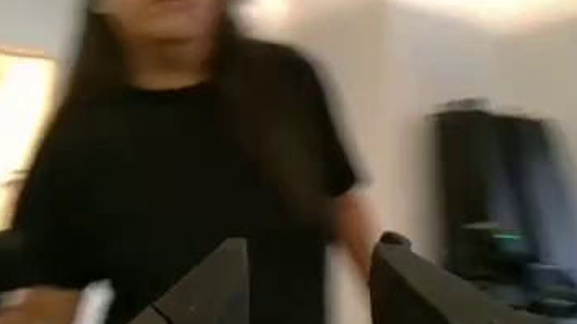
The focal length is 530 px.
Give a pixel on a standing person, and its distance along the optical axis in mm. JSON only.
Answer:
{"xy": [171, 168], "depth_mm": 580}

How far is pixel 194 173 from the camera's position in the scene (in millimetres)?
587

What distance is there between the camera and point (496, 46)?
3051 millimetres

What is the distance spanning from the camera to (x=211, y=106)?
616 mm

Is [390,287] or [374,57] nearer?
[390,287]

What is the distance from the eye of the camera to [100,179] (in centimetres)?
55.9

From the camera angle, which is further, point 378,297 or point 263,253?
point 263,253

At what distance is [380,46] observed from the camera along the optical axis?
8.830ft

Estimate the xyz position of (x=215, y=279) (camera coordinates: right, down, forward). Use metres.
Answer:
(-0.012, 0.019, 0.083)

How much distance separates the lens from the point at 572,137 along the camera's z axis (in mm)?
2753

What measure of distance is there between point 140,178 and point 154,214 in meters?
0.042

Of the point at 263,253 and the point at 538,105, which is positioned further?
the point at 538,105

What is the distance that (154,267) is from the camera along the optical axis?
1.823 feet

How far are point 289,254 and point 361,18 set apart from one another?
235.2cm

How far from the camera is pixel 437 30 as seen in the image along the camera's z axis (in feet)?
9.404

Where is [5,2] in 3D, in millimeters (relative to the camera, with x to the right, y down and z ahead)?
(-1447, -817, 2624)

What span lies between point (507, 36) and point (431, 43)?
505 millimetres

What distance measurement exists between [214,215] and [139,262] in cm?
9.5
